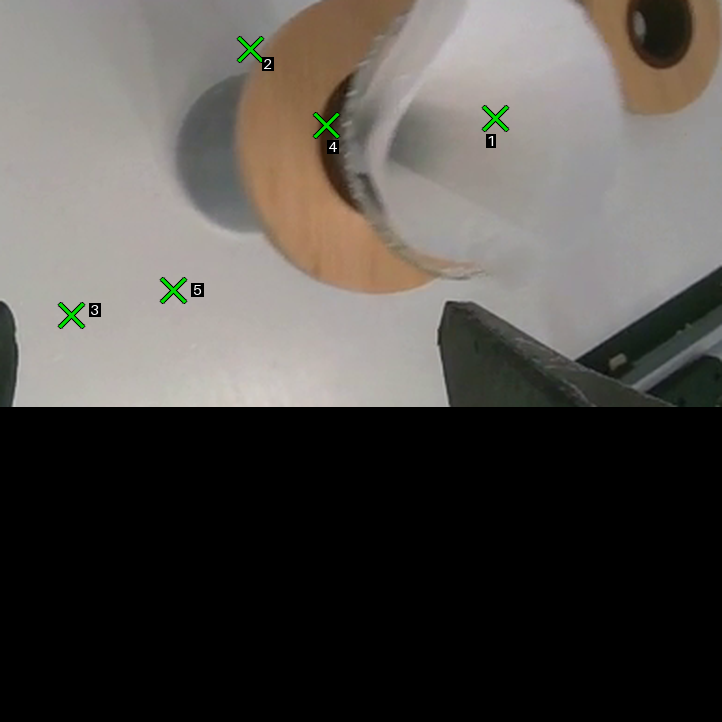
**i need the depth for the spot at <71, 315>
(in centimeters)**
~39.2cm

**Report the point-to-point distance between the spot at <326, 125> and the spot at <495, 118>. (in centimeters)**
~7.3cm

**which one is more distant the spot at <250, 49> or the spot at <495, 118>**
the spot at <250, 49>

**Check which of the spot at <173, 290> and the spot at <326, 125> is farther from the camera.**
the spot at <173, 290>

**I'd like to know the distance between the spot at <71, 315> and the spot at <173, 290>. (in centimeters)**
~5.6cm

